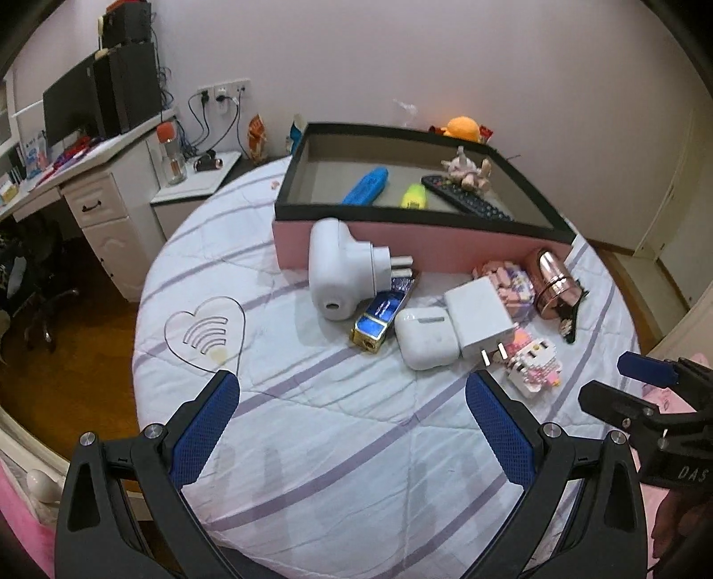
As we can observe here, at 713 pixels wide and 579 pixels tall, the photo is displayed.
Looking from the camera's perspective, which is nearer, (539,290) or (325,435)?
(325,435)

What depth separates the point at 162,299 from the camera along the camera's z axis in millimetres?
187

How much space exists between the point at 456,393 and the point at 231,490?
5.81 inches

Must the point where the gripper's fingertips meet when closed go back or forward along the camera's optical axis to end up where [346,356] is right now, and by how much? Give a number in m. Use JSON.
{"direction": "forward", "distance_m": 0.041}

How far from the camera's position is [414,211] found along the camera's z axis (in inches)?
7.35

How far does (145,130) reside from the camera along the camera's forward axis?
675 mm

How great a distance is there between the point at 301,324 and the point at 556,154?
5.617 ft

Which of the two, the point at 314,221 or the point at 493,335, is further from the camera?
the point at 314,221

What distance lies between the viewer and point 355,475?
0.403 ft

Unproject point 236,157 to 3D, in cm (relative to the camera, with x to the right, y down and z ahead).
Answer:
(-49.7, -59.6, 102.7)

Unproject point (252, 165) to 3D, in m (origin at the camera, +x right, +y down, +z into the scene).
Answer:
(-0.419, -0.546, 1.032)

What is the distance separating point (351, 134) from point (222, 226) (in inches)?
8.77

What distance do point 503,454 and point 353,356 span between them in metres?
0.114

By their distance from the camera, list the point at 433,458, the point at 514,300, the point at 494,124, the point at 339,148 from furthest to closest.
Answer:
1. the point at 494,124
2. the point at 339,148
3. the point at 514,300
4. the point at 433,458

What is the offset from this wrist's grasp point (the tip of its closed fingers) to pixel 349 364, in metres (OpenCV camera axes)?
(0.000, 0.010, 0.038)

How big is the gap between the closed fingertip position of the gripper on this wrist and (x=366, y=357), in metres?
0.044

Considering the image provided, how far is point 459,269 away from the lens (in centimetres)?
22.8

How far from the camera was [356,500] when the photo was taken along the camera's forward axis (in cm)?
11.3

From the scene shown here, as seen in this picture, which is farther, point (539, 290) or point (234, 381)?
point (539, 290)

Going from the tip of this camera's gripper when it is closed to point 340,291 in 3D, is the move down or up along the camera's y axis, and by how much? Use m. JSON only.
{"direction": "up", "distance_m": 0.036}

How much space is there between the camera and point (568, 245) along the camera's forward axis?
0.206 metres

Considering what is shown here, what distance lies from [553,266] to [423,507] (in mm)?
215

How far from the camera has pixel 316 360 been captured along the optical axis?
0.553 ft

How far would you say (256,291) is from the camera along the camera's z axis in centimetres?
20.0

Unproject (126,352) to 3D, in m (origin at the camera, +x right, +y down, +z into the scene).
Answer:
(-0.958, 0.254, 0.867)

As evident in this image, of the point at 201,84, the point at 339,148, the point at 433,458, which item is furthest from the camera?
the point at 201,84

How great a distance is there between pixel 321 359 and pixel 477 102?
1333 mm
